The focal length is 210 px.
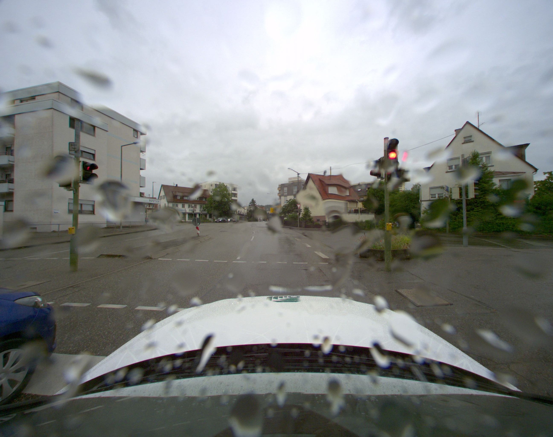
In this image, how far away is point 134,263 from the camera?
268 inches

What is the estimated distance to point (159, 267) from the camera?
622 centimetres

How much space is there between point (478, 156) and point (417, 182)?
8.93 metres

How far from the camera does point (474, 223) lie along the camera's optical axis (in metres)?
18.3

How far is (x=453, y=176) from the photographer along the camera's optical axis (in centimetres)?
2163

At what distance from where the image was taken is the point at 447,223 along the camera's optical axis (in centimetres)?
1955

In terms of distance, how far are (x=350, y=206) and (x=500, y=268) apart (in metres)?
31.0

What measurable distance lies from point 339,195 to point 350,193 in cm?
282

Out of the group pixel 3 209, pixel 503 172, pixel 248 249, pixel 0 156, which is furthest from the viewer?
pixel 0 156

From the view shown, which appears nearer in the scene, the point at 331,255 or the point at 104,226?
the point at 331,255

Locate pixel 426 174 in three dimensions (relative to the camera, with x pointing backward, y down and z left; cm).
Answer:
(-2328, -475, -1644)

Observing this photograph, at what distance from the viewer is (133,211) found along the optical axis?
3031 centimetres

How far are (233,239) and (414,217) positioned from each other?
27.5 meters

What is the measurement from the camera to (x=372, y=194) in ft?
131

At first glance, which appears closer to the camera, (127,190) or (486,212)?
(486,212)

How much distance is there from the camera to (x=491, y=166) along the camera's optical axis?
779 inches

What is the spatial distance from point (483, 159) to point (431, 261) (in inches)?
867

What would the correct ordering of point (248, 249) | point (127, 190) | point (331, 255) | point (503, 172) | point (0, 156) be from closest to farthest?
point (331, 255) → point (248, 249) → point (503, 172) → point (0, 156) → point (127, 190)

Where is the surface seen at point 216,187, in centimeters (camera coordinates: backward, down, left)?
(-7575, -1072, 2323)

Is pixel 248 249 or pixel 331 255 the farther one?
pixel 248 249

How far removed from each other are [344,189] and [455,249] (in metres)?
28.0

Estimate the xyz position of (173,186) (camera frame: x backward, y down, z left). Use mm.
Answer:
(-75120, -11174, 38773)

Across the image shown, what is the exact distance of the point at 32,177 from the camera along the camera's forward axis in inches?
809
